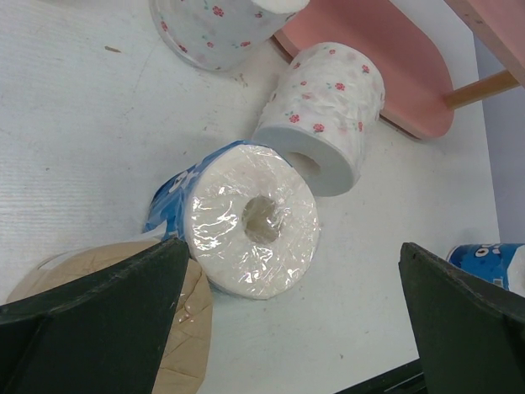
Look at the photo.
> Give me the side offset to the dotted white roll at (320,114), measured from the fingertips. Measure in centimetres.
Estimate: 1.7 centimetres right.
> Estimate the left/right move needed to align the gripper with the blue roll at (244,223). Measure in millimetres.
37 millimetres left, more or less.
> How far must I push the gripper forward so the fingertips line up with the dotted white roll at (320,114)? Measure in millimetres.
Something like 180 millimetres.
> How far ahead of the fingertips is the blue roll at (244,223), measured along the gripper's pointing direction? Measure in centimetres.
The blue roll at (244,223): 6.7 centimetres.
